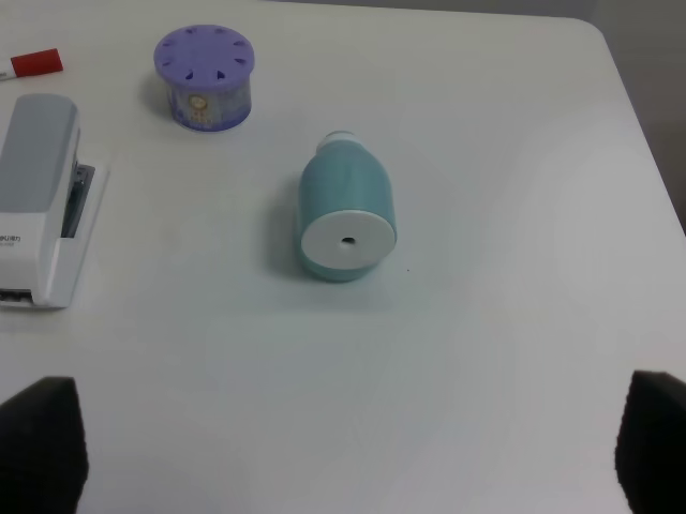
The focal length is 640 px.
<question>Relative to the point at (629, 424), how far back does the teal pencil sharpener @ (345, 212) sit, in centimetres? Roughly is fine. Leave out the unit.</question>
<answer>25</answer>
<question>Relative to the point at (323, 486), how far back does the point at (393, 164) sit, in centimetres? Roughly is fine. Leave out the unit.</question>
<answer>16</answer>
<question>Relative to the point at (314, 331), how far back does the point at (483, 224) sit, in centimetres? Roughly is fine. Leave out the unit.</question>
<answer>7</answer>
